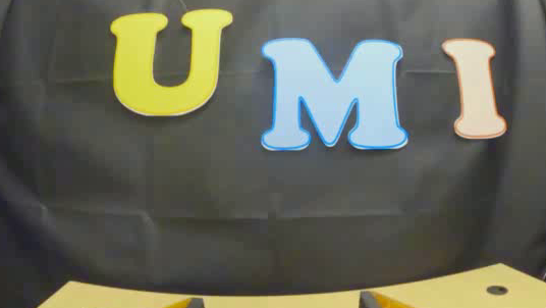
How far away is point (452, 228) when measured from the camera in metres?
0.879

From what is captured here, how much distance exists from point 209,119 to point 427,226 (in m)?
0.743

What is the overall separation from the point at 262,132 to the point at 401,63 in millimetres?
488

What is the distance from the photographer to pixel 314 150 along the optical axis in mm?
905

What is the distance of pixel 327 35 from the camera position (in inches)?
36.40

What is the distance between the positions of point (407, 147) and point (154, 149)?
0.741 metres

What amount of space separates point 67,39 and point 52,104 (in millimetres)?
278

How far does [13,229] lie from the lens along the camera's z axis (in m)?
0.830

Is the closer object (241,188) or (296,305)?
(296,305)

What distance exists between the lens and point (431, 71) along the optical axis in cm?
90.0

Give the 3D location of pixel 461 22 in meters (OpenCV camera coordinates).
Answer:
(0.647, -0.513, 0.902)

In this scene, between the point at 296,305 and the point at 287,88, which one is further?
the point at 287,88

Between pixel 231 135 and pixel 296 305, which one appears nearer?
pixel 296 305

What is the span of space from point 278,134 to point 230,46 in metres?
0.341

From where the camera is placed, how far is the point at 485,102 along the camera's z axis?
88.4 centimetres

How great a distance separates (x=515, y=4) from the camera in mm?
868

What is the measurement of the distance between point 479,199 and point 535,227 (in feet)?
1.043

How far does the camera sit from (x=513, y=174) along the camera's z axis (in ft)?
2.860

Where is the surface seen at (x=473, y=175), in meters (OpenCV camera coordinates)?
(0.624, 0.080, 0.880)

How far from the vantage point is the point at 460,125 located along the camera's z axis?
0.886 meters

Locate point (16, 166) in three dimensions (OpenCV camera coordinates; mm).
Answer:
(-870, 51, 854)
